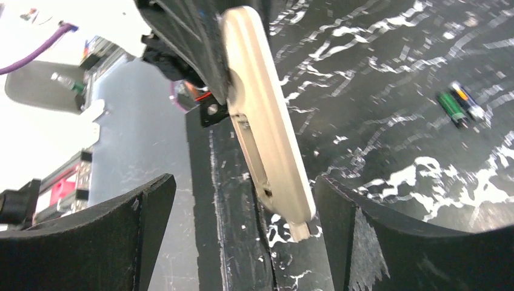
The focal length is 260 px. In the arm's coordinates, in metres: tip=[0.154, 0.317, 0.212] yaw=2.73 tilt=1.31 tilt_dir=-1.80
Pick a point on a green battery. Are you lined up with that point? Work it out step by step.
Green battery: at (448, 103)
Where the gripper would land if lowered vertically: (268, 187)
Offset right in the image ≈ 0.122 m
Offset up in the image ≈ 0.100 m
Image right, in the arm's axes = (cos(yaw), sin(yaw)) = (cos(2.73), sin(2.73)) = (-0.916, 0.400)
Image up, in the arm's axes = (-sin(yaw), cos(yaw)) = (-0.400, -0.916)
Move = offset right × image right + offset up × image up = 0.122 × (-0.916, 0.400) + 0.100 × (-0.400, -0.916) = (-0.152, -0.043) m
New position = tip + move = (0.154, 0.317) + (-0.152, -0.043) = (0.002, 0.274) m
Distance to move = √((-0.152)² + (-0.043)²) = 0.158 m
Lined up (within 0.02 m)? 0.158 ≥ 0.02, so no
